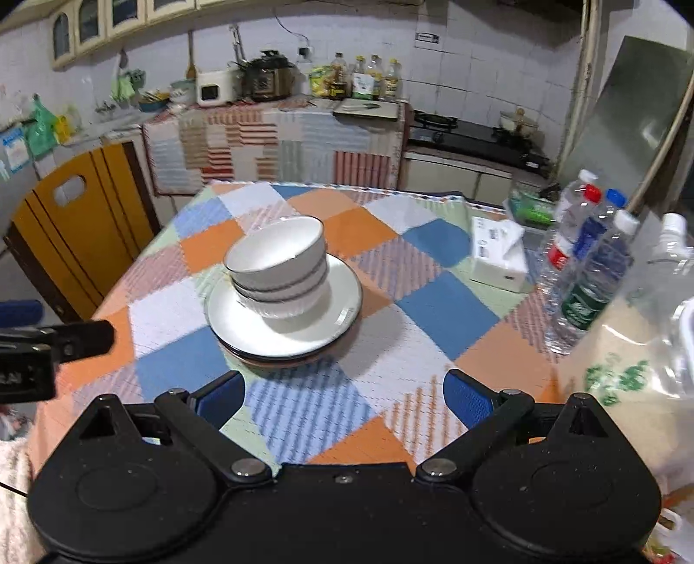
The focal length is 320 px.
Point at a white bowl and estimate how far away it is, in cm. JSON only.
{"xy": [297, 237], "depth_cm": 34.7}
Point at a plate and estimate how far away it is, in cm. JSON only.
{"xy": [256, 337], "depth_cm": 35.2}
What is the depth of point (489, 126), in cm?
145.0
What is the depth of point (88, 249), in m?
0.568
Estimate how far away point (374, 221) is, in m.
0.566
